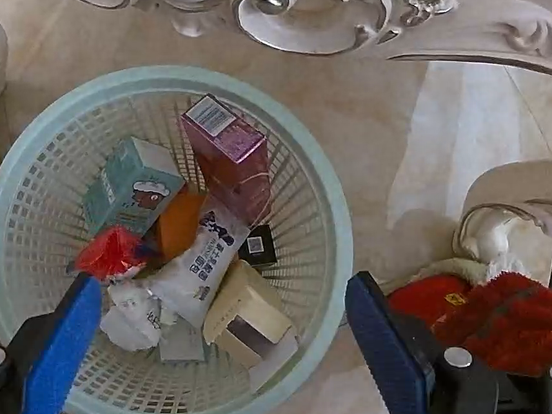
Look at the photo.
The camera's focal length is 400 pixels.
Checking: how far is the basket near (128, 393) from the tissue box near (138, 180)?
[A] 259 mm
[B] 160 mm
B
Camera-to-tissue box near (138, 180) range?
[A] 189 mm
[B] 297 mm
B
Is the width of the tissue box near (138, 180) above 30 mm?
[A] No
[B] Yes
B
